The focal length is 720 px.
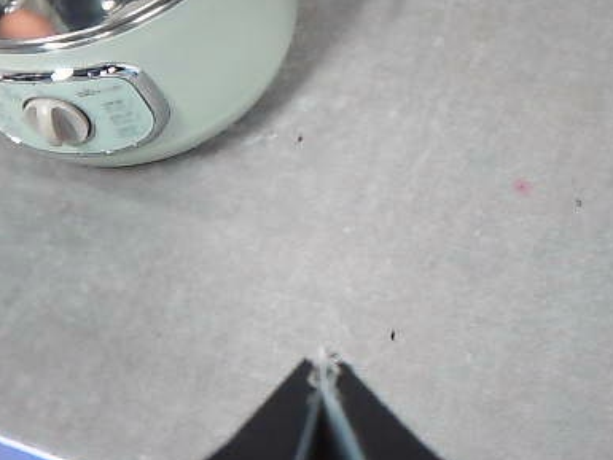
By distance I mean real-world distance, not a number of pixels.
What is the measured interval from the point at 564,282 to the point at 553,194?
62 millimetres

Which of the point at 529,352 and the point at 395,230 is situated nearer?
the point at 529,352

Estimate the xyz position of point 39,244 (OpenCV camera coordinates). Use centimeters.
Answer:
(-18.5, 1.0, 50.6)

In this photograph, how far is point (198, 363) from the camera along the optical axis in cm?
44.5

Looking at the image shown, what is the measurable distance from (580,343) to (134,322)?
274mm

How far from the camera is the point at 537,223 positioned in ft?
1.48

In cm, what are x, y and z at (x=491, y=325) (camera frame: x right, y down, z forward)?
(11.0, 5.7, 42.4)

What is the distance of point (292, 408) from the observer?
0.11m

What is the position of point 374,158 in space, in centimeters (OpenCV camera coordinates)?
(4.7, -5.0, 49.5)

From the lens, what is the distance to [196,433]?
42.4cm

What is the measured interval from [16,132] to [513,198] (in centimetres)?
32.3

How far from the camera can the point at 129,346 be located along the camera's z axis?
0.46m

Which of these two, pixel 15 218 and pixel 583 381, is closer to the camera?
pixel 583 381

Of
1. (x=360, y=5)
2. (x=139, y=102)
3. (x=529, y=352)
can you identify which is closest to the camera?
(x=529, y=352)

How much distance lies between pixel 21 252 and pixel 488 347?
0.32 m

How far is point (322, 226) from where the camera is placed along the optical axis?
1.563 feet

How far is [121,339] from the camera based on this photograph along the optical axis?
0.46m

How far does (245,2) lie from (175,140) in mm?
102

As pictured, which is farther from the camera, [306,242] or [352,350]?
[306,242]

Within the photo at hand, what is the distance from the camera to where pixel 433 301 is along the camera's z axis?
1.435ft

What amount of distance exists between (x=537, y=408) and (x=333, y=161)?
8.28 inches

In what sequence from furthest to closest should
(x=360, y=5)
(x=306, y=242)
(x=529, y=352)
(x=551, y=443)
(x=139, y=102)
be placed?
(x=360, y=5)
(x=306, y=242)
(x=139, y=102)
(x=529, y=352)
(x=551, y=443)

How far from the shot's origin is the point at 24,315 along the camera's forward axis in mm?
481
